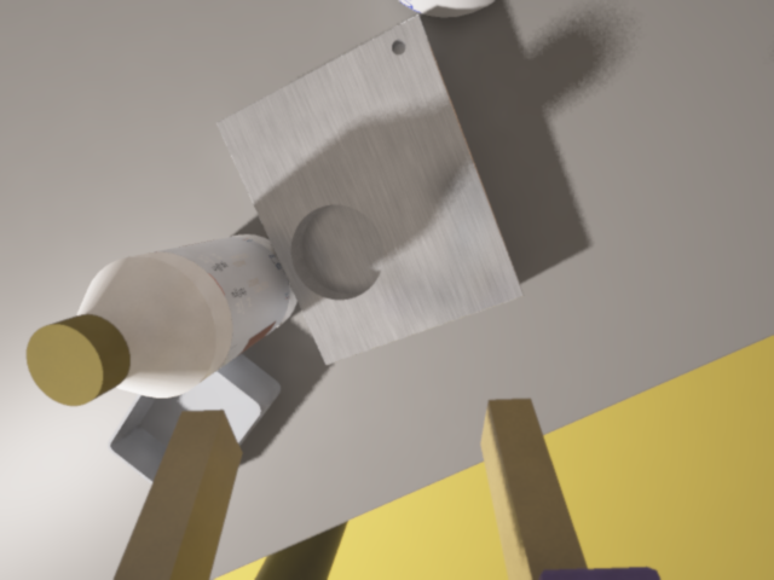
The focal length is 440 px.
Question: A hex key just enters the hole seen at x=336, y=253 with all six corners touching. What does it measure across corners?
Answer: 0.052 m.

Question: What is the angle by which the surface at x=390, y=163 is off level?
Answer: 0°.

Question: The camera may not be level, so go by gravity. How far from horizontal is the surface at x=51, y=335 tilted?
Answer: 0°.

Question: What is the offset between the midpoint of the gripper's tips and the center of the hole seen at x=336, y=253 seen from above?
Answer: 0.051 m.

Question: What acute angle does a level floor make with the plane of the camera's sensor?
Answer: 16°.

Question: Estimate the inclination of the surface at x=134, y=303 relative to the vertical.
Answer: 35°.

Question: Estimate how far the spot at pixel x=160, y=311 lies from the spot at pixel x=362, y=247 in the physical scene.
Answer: 0.115 m.

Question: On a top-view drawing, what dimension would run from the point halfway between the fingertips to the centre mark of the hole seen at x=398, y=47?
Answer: 0.131 m.

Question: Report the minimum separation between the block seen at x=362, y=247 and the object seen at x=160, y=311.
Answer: 0.005 m.

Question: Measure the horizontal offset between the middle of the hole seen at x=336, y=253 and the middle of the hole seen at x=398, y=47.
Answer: 0.106 m.

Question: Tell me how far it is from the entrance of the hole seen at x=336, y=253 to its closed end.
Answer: 0.017 m.

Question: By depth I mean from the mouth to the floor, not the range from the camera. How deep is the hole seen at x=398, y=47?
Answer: 0.006 m.

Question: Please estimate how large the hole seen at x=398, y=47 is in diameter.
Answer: 0.007 m.

